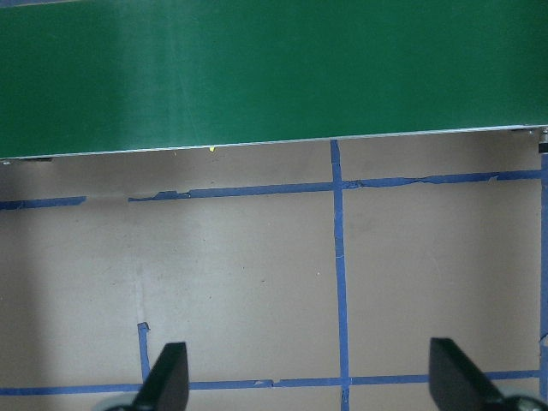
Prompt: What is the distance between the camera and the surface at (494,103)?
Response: approx. 37.9 cm

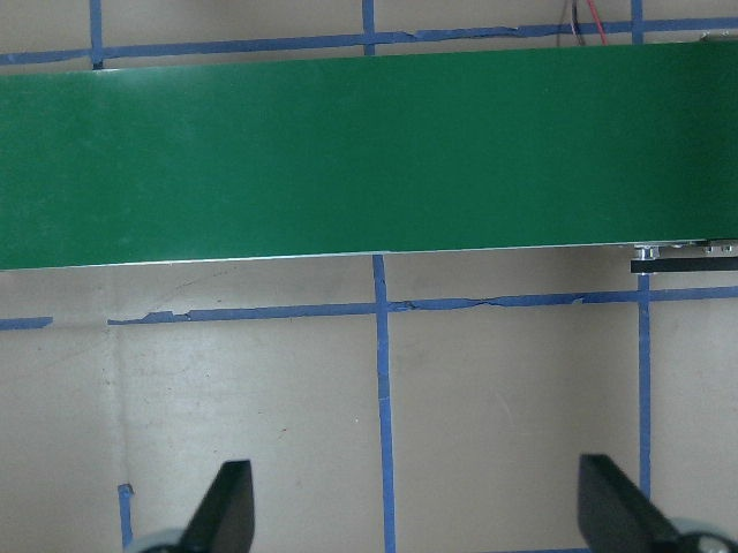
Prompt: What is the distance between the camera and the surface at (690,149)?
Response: approx. 40.7 cm

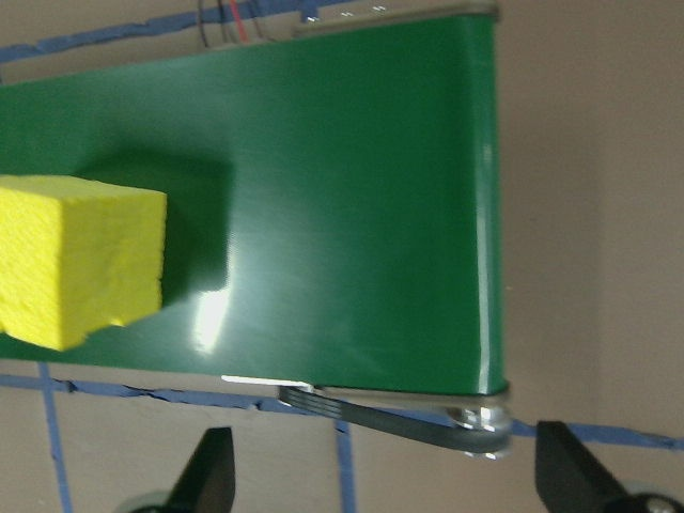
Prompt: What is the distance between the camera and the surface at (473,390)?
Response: approx. 20.8 cm

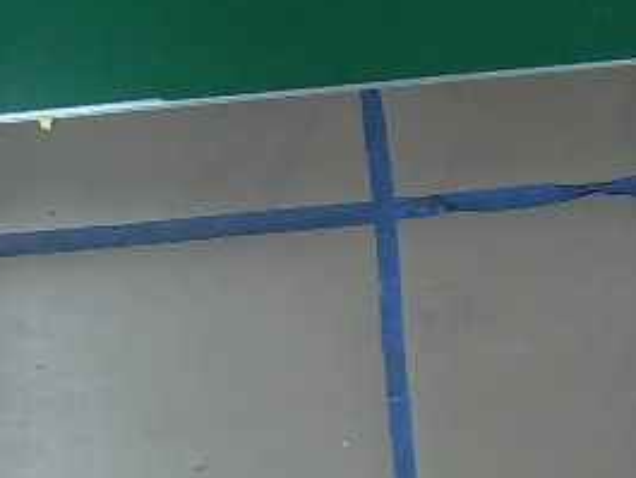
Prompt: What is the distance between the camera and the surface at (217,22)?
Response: approx. 41.9 cm

